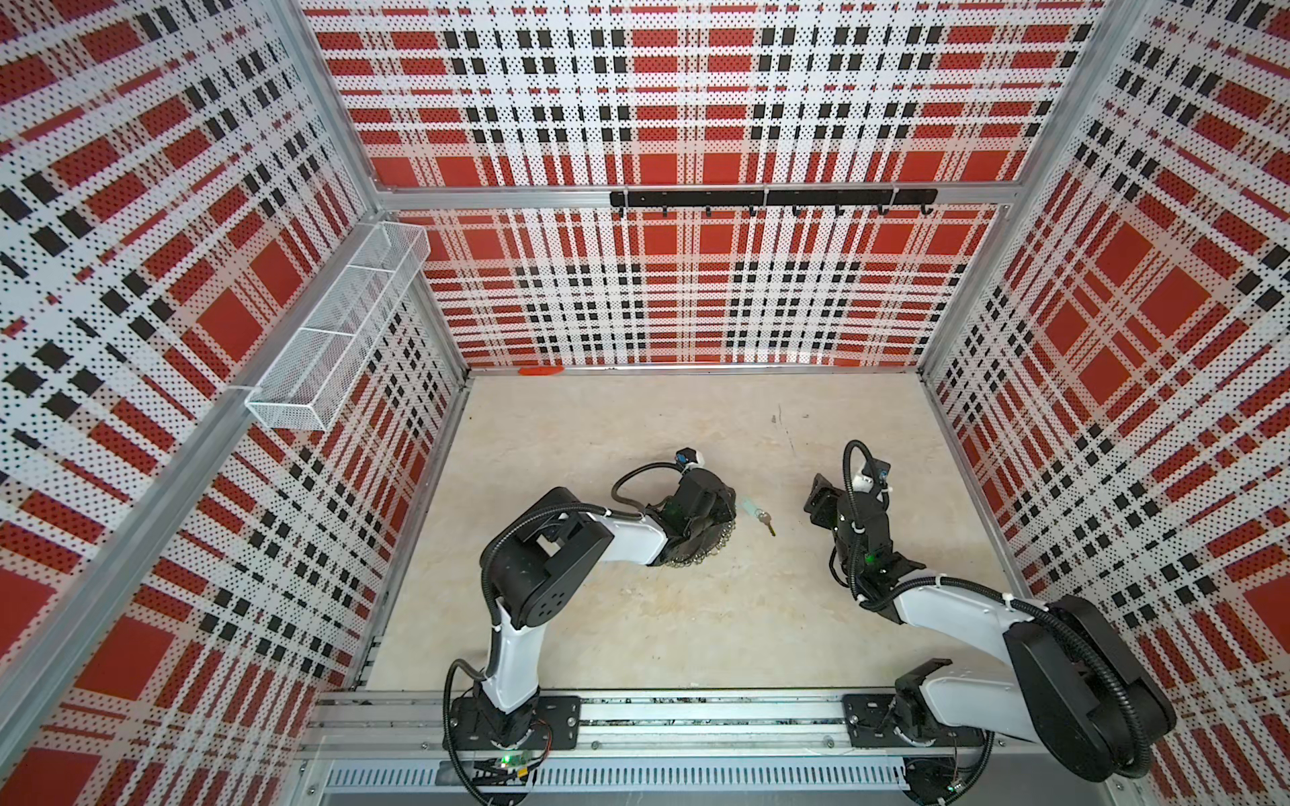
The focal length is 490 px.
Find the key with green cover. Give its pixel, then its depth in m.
(762, 516), 0.979 m
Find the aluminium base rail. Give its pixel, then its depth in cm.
(638, 747), 73.3 cm
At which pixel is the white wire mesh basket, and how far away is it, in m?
(299, 387), 0.700 m
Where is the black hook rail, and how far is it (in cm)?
(881, 198), 89.8 cm
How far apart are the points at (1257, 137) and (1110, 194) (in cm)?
19.1
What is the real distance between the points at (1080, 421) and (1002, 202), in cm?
43.4
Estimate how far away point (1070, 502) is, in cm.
83.2
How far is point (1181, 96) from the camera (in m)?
0.650
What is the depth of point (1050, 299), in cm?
87.6
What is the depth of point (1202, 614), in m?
0.624
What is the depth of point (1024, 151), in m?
0.879
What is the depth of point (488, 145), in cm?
87.0
